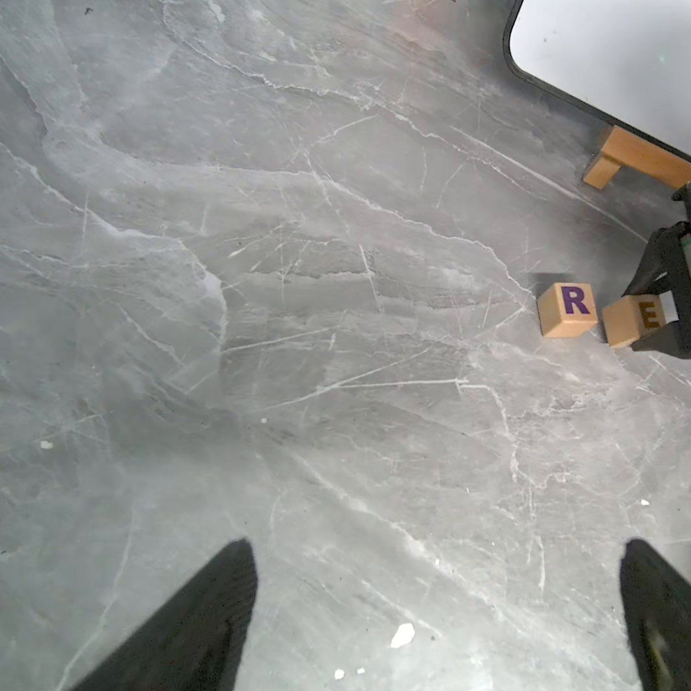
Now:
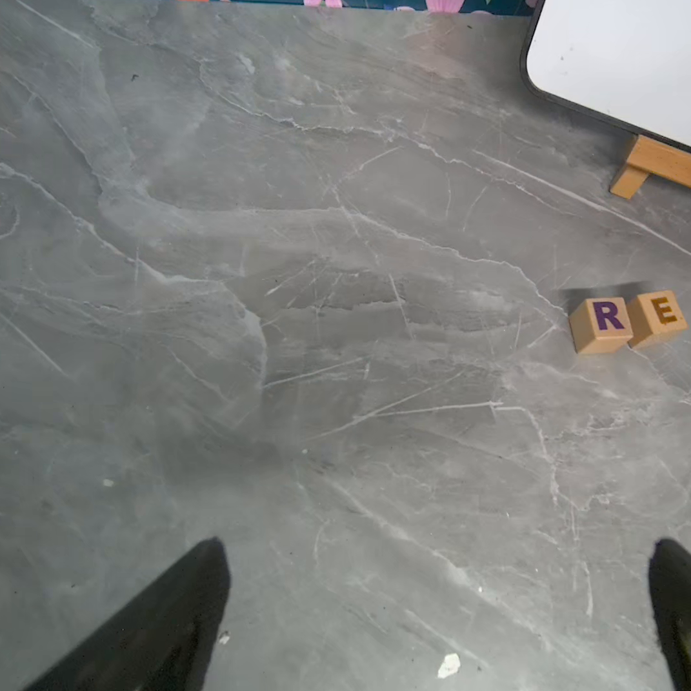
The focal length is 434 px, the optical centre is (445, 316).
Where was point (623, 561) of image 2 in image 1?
[576, 537]
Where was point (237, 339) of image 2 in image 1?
[195, 301]
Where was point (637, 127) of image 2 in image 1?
[612, 117]
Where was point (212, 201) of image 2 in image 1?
[172, 154]
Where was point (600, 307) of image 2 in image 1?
[568, 291]
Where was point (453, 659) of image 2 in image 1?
[407, 629]
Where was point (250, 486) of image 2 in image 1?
[204, 454]
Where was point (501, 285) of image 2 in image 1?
[472, 264]
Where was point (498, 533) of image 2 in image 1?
[457, 507]
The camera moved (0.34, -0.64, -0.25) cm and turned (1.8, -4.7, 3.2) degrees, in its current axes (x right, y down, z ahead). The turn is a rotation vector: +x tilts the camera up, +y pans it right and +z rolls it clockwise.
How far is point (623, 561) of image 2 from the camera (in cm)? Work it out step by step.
In image 1: (576, 537)
Lens distortion: small, but non-square pixels can throw off triangulation
Depth by eye ≈ 26.7 cm
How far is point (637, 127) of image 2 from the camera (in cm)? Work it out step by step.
In image 1: (612, 117)
Lens distortion: small, but non-square pixels can throw off triangulation
Depth by eye ≈ 34.7 cm
